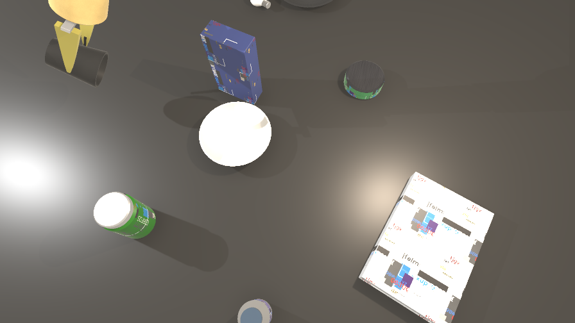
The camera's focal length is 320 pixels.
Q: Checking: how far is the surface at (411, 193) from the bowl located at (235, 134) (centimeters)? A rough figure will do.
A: 37 centimeters
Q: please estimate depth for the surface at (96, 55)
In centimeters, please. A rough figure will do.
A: 58 centimeters
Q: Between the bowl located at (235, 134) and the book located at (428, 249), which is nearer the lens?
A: the book
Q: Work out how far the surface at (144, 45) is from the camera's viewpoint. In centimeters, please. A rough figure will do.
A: 78 centimeters
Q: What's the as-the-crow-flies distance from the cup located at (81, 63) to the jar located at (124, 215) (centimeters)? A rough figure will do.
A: 28 centimeters
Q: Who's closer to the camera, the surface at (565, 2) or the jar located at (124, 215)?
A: the jar located at (124, 215)
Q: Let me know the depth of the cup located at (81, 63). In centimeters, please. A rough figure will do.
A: 57 centimeters
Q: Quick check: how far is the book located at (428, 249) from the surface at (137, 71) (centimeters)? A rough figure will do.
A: 72 centimeters
